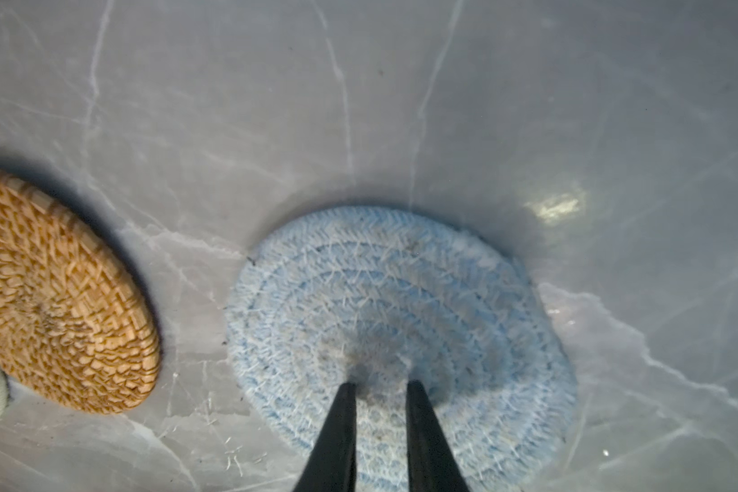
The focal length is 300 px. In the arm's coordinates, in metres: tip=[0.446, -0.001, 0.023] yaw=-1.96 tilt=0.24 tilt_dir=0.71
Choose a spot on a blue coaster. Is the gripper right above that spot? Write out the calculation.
Blue coaster: at (398, 300)
Going straight down, the gripper lands at: (384, 386)
Gap right in the image ≈ 0.004 m
Gap up in the image ≈ 0.030 m
Image right, in the arm's axes = (cos(yaw), sin(yaw)) = (cos(-1.96), sin(-1.96)) = (-0.379, -0.925)
Image up, in the arm's axes = (-sin(yaw), cos(yaw)) = (0.925, -0.379)
Move = gap right × image right + gap up × image up = 0.004 × (-0.379, -0.925) + 0.030 × (0.925, -0.379) = (0.026, -0.015) m
Target = tip + move = (0.446, -0.001) + (0.026, -0.015) = (0.472, -0.016) m
Length of the move = √(0.026² + (-0.015)²) = 0.030 m
Lined up (within 0.02 m)? 0.030 ≥ 0.02, so no
